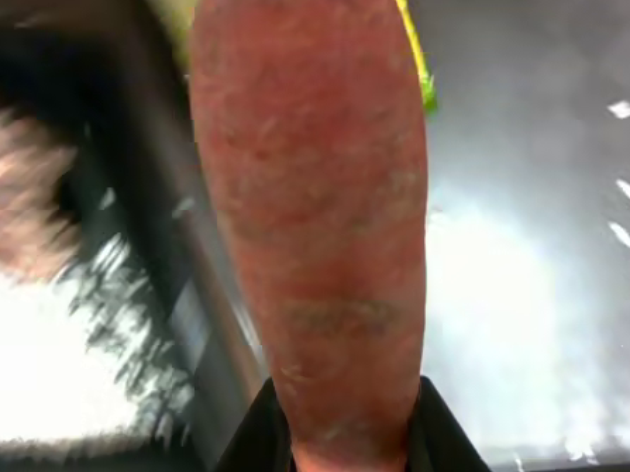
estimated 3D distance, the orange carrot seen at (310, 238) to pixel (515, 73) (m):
0.089
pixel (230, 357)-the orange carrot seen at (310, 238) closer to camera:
orange carrot seen at (310, 238)
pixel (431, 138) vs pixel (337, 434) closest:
pixel (337, 434)
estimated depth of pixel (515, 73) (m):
0.115
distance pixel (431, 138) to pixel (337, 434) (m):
0.085
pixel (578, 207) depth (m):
0.129
